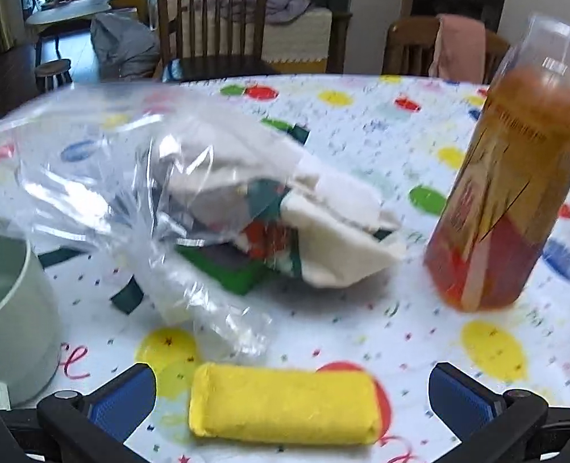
Operator: Work out how far the surface at <550, 55> is from the camera's viewpoint. Report lengths in centimeters. Roughly is fine. Tell me briefly.
Robot: The surface at <550, 55> sits 17 cm from the camera.
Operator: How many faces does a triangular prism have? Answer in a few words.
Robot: Five faces
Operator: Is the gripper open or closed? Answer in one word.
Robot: Open
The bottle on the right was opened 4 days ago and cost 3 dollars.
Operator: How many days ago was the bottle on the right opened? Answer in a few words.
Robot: 4 days ago
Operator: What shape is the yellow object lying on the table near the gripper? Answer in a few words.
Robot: A rectangular block
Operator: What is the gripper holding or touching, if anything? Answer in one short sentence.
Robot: The gripper is not holding anything.
Operator: Estimate the camera's range to the yellow sponge located at <283, 413>. Report lengths in centimeters. Roughly is fine. Use a full sentence.
Robot: From the lens, the yellow sponge located at <283, 413> is about 18 cm away.
Operator: Can you tell how far the orange drink bottle located at <508, 194> is from the camera (centimeters)? Roughly is fine. Use a full sentence.
Robot: From where the picture was taken, the orange drink bottle located at <508, 194> is about 21 cm away.
